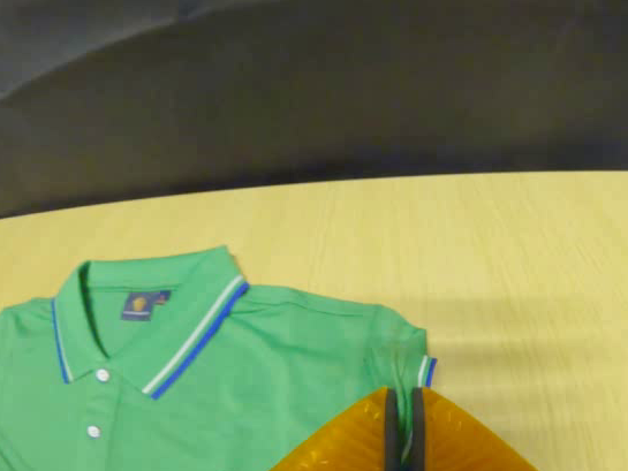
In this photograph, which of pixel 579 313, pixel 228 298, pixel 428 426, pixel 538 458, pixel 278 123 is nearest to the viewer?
pixel 428 426

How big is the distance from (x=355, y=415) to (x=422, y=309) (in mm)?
113

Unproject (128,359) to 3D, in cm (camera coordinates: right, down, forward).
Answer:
(-12.9, 9.0, 21.2)

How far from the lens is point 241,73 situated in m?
0.267

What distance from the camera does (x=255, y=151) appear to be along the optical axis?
1.080 ft

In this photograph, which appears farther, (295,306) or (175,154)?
(175,154)

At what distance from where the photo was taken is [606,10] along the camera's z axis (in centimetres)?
17.0

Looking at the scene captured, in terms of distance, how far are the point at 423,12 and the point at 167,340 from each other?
308mm

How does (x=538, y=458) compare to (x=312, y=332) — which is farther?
(x=312, y=332)

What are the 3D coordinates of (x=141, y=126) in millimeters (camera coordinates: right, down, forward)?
(-171, -114, 313)

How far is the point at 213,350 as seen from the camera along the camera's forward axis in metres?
0.218

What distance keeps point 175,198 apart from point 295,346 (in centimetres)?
23.5

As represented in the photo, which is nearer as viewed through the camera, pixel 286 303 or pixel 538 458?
pixel 538 458

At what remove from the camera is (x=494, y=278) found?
0.220 metres

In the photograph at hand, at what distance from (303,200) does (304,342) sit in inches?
6.12

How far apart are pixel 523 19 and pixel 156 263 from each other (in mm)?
356

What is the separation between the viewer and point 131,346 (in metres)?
0.220

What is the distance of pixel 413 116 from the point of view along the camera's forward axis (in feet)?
0.939

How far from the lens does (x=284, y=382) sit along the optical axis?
190mm

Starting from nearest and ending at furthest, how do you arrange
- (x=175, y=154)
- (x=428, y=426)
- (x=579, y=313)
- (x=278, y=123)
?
(x=428, y=426)
(x=579, y=313)
(x=278, y=123)
(x=175, y=154)

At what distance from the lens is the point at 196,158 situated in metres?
0.340

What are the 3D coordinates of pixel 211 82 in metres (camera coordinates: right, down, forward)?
(-0.091, -0.140, 0.275)

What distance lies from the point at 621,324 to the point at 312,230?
0.237 metres
